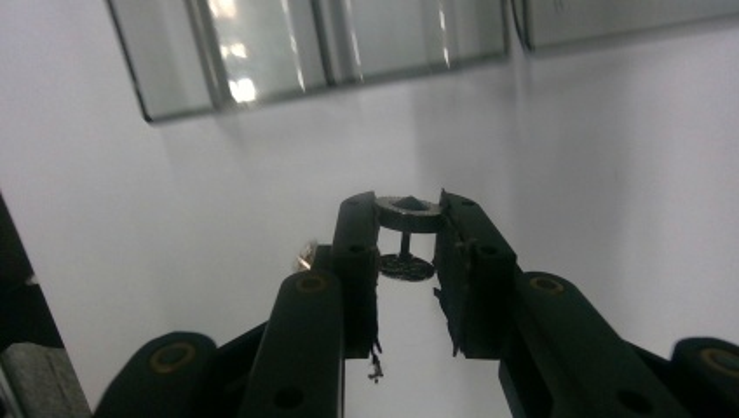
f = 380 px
So how far away from us is the spot at pixel (307, 199) in this picture, in cm? About 18.0 cm.
Order the spot at pixel (487, 249) and the spot at pixel (628, 206) by distance to the camera: which is closest? It's the spot at pixel (487, 249).
Along the viewing direction, how far away is the spot at pixel (610, 121), in cm? Its depth is about 16.6 cm.
Say whether the spot at pixel (81, 371) is located less than 36 cm from the camera that shot this. (yes/no) yes
What distance separates the spot at pixel (368, 77) from the camera, in cm? 16.4 cm, roughly.
camera to the spot at pixel (506, 74) distance pls
In cm, please. I'd estimate 16.2 cm.
